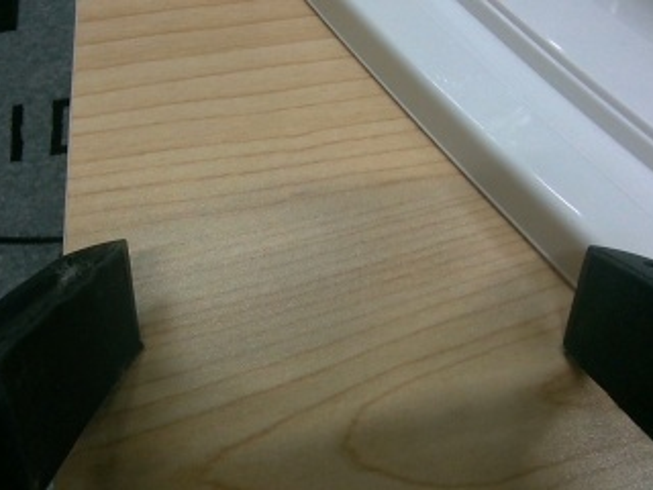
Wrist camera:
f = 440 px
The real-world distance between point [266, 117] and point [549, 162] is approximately seven centimetres.
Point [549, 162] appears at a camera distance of eleven centimetres.
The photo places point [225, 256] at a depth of eleven centimetres.
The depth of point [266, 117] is twelve centimetres.
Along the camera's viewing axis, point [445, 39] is thirteen centimetres out.
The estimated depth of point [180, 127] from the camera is twelve centimetres.
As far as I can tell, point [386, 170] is twelve centimetres from the camera.
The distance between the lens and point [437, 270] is eleven centimetres.
